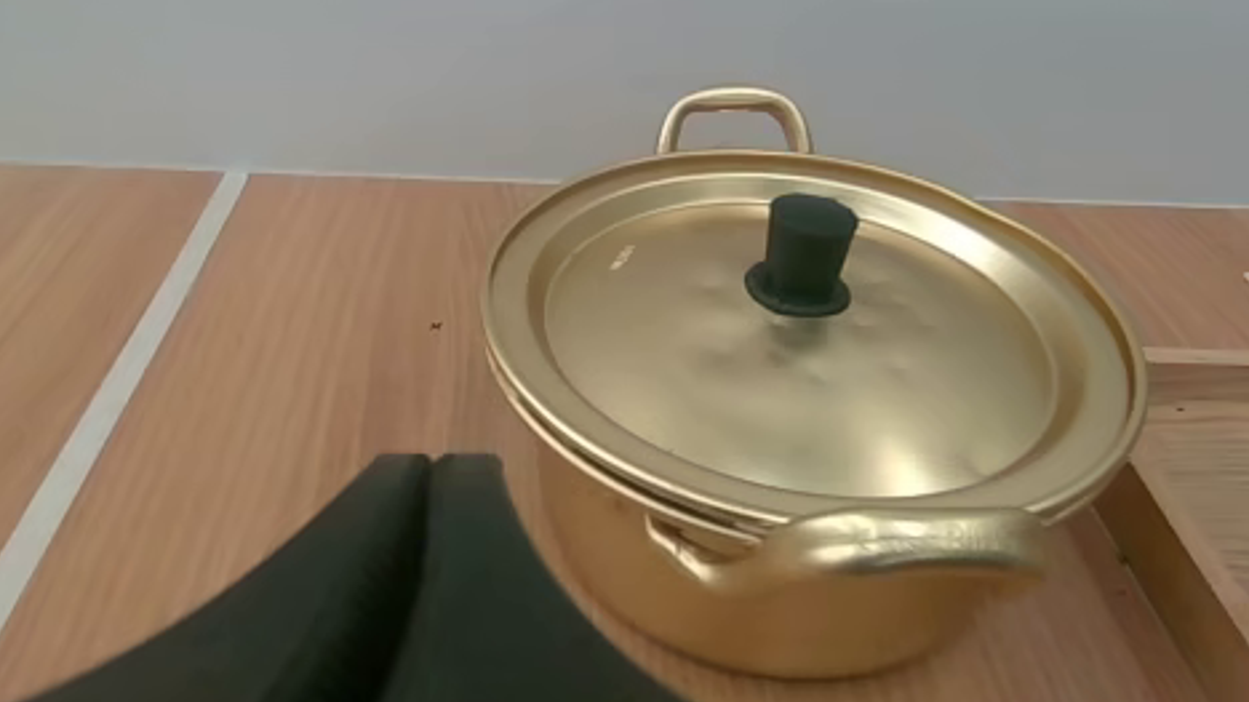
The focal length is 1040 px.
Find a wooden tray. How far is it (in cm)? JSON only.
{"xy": [1242, 519], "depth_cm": 30.2}
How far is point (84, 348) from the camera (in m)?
0.37
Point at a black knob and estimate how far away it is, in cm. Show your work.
Location: (799, 281)
Endpoints: (795, 316), (807, 197)
Size in pixels = sqrt((807 - 795)^2 + (316 - 197)^2) = 120 px
True size ≈ 3.1 cm
Depth = focal length * true size / size in pixels = 1040 * 3.1 / 120 = 26.9 cm
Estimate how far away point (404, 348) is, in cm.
37.5
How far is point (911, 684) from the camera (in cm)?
26.1
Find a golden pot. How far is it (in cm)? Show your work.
Location: (823, 388)
Endpoints: (500, 248), (1040, 541)
Size in pixels = sqrt((1040 - 500)^2 + (541 - 248)^2) = 614 px
True size ≈ 15.5 cm
Depth = focal length * true size / size in pixels = 1040 * 15.5 / 614 = 26.3 cm
